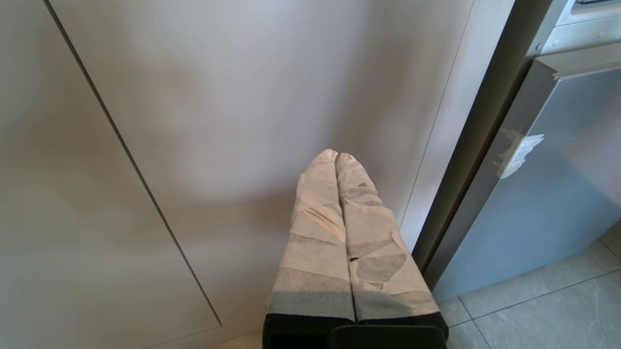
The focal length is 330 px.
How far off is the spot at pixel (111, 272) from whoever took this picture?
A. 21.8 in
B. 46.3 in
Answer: A. 21.8 in
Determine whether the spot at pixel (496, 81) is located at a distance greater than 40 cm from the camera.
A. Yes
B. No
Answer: A. Yes
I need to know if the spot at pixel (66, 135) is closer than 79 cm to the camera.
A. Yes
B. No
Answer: A. Yes
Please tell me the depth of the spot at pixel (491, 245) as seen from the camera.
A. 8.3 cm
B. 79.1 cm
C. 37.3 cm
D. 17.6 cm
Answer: B. 79.1 cm
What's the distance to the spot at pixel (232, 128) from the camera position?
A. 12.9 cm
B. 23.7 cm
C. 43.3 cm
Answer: C. 43.3 cm
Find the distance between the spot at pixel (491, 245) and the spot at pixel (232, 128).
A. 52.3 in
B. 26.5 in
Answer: B. 26.5 in
